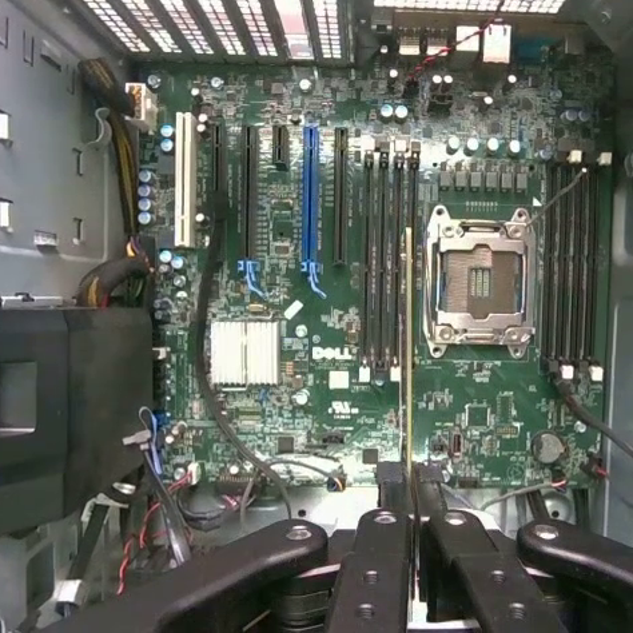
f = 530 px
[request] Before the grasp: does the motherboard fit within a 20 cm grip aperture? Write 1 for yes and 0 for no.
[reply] 0
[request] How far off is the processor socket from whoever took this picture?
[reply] 36 cm
